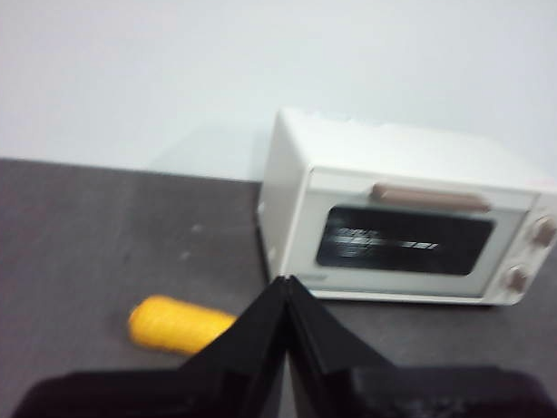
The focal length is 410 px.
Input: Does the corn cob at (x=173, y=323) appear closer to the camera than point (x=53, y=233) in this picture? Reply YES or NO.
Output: YES
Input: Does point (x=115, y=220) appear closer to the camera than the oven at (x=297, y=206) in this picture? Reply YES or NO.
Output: NO
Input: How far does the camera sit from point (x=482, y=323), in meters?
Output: approximately 0.576 meters
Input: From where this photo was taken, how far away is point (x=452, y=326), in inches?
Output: approximately 22.0 inches
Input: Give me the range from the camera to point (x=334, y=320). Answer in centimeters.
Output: approximately 9.9 centimeters
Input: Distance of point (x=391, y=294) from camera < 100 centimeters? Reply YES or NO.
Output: YES
